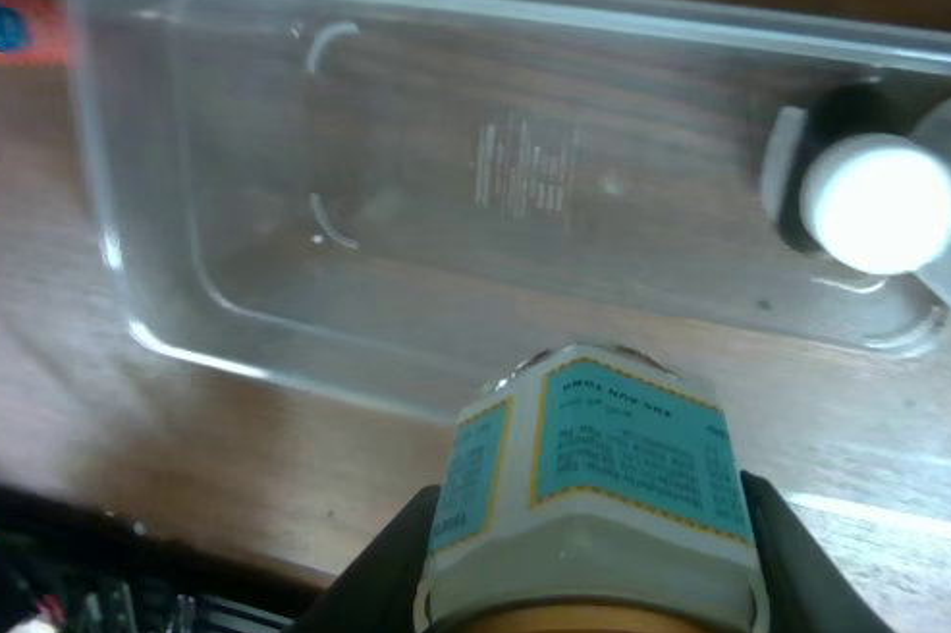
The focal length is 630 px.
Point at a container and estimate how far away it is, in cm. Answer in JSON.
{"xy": [593, 514], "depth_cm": 6.9}
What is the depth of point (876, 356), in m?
0.272
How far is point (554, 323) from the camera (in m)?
0.299
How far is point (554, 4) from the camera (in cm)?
25.0
